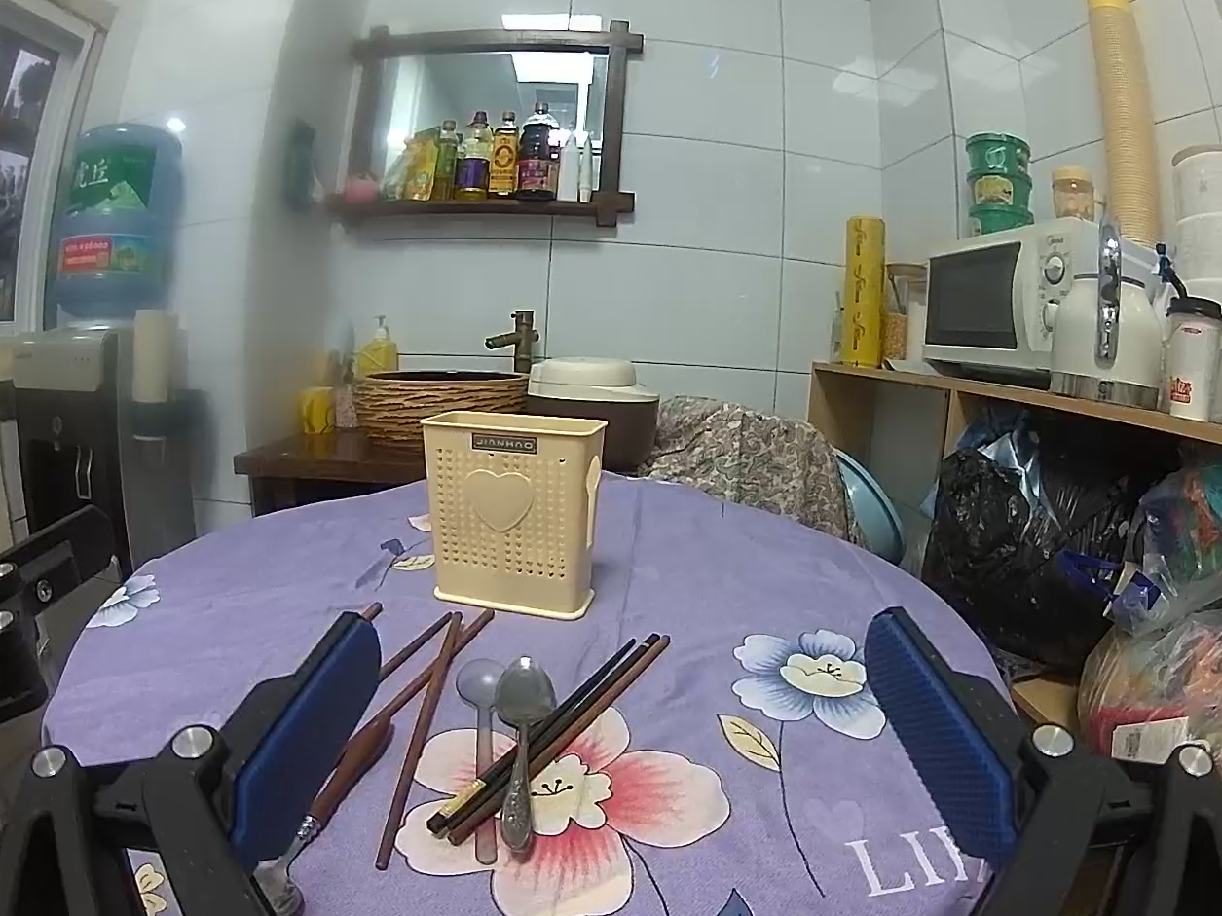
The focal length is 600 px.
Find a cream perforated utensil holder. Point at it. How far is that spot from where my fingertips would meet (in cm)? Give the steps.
Where the fingertips would meet: pixel (627, 609), depth: about 12.9 cm
Cream perforated utensil holder: pixel (511, 484), depth: about 45.2 cm
Forward = object depth - fingertip depth = 45.2 - 12.9 = 32.3 cm
Right of the fingertips: about -8.6 cm
Down from the fingertips: about -0.6 cm
Straight-line distance = sqrt(forward^2 + right^2 + down^2) = sqrt(32.3^2 + (-8.6)^2 + (-0.6)^2) = 33.4 cm
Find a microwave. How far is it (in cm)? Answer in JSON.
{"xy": [998, 290], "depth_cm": 86.4}
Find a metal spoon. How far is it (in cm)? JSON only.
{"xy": [527, 699], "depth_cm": 32.6}
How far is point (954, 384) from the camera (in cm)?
87.6
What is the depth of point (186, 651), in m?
0.33
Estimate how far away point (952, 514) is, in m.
0.78
